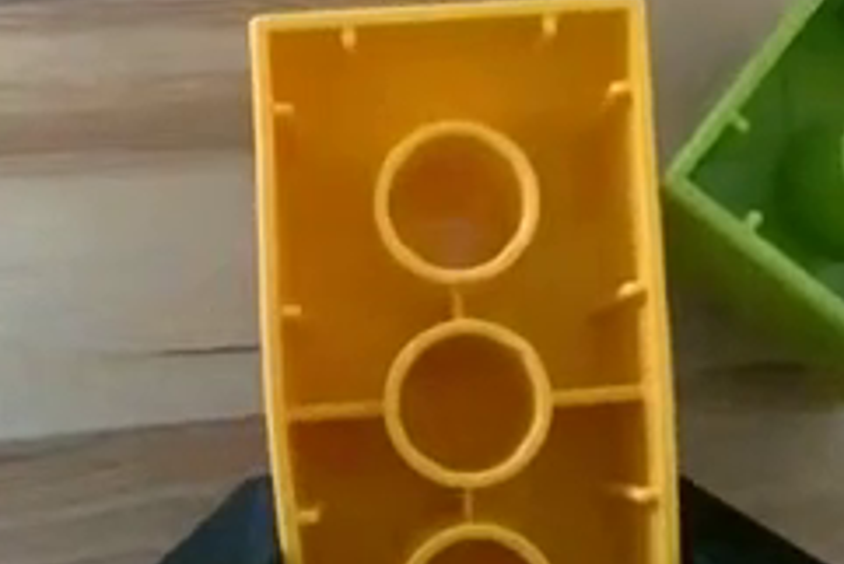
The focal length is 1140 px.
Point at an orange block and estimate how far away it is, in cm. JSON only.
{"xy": [453, 117], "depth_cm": 9.5}
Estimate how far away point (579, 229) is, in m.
0.094
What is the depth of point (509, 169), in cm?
9.0
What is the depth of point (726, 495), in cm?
11.1
